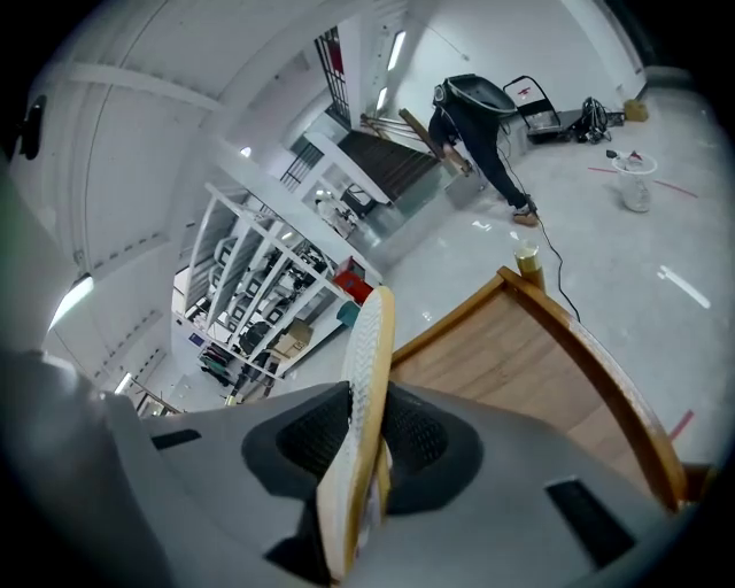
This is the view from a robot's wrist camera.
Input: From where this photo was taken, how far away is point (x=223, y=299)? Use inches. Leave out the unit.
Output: 73.0
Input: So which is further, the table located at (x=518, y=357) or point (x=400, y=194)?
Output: point (x=400, y=194)
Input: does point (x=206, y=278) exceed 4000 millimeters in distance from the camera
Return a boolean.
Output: False
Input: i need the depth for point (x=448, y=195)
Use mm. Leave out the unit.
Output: 1651
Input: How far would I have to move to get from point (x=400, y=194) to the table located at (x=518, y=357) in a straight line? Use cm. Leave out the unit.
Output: 373.5
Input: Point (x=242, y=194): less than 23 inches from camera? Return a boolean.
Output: False
